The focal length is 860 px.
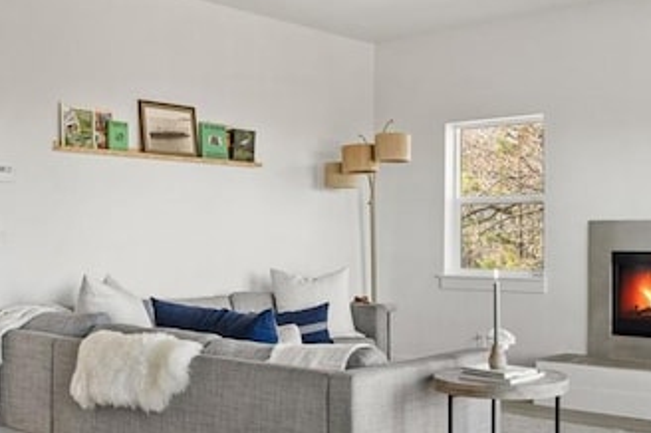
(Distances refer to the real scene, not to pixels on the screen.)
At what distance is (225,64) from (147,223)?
1.32 metres

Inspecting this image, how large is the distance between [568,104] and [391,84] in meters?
1.73

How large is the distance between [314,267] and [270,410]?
368 cm

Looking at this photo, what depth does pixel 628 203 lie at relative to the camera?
5.72 meters

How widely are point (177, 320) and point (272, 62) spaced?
272cm

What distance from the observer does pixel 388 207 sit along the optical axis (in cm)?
724

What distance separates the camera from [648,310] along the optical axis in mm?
5590

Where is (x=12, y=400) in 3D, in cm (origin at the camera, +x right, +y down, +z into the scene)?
(-160, 95, 462)

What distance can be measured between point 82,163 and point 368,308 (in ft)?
7.10

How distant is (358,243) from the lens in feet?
23.7

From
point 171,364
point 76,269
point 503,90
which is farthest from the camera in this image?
point 503,90

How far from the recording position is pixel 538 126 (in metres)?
6.42

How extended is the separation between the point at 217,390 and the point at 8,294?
7.24 feet

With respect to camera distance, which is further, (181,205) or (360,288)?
(360,288)

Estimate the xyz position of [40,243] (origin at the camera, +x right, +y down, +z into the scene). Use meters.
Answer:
(-1.66, 0.16, 5.23)

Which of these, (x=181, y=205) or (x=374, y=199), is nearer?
(x=181, y=205)

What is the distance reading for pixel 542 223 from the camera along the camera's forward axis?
6.33 meters

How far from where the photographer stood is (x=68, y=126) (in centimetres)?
535

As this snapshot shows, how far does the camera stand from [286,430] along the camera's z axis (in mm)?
3111

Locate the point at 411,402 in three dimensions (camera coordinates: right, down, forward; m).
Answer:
(0.32, 0.68, 3.11)

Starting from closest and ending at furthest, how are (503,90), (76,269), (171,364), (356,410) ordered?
1. (356,410)
2. (171,364)
3. (76,269)
4. (503,90)

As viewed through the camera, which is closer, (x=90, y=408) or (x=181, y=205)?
(x=90, y=408)

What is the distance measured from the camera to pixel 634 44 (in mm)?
5696
